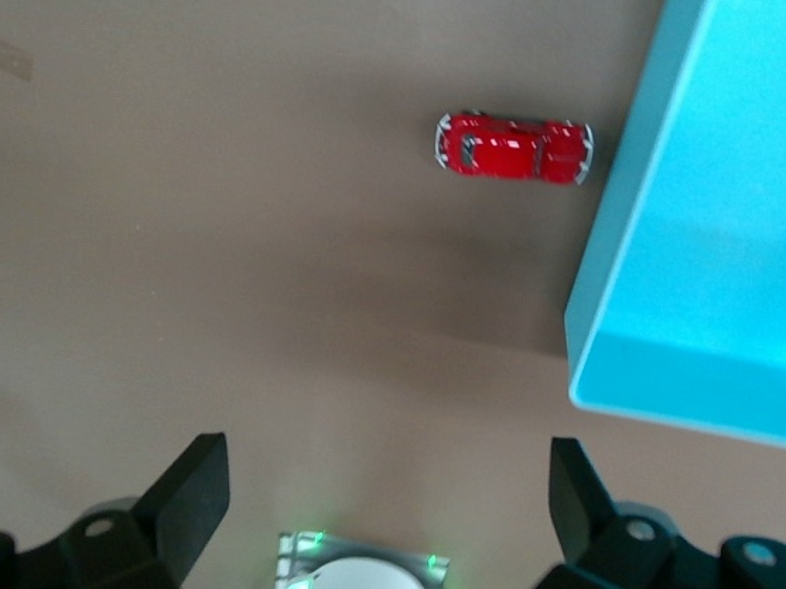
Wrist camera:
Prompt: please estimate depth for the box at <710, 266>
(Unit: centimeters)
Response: Close to 45.5 centimeters.

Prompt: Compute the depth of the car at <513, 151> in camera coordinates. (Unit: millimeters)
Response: I'd say 393 millimeters.

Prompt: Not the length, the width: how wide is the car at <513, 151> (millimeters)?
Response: Probably around 44 millimeters.

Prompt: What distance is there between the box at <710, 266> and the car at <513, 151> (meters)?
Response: That's roughly 0.203 meters.

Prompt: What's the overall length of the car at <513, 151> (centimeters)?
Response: Estimated 11.7 centimeters.

